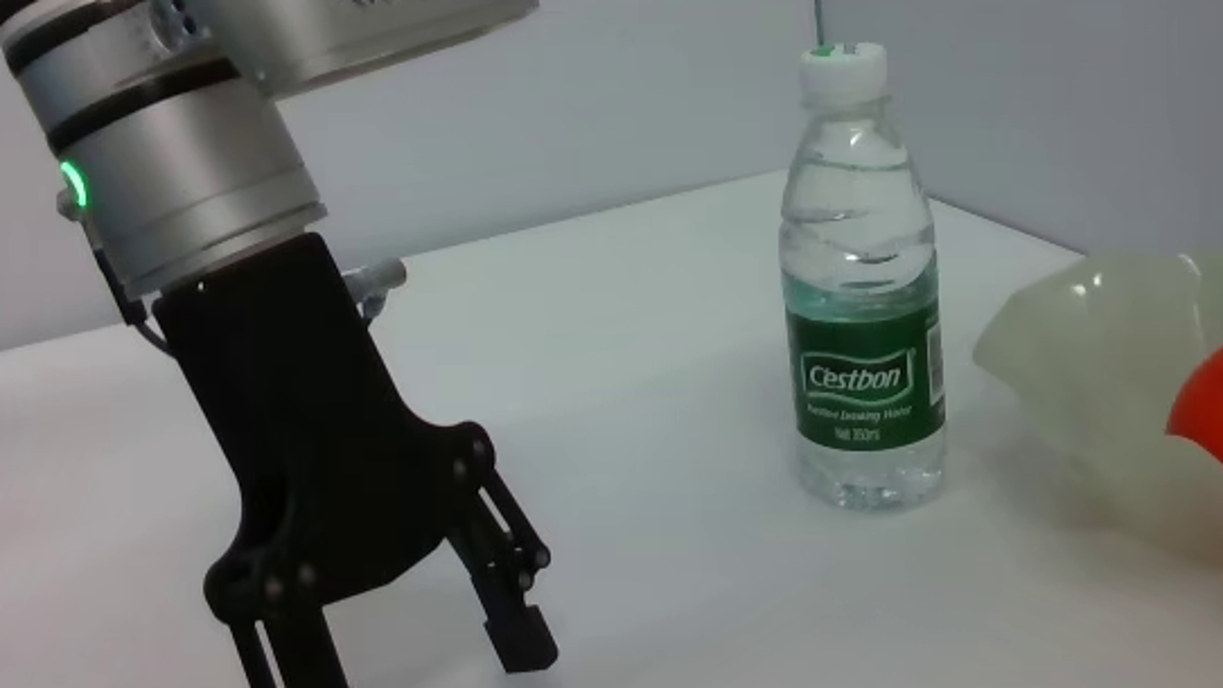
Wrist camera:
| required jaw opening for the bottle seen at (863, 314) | 59 millimetres |
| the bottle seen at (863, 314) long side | 183 millimetres |
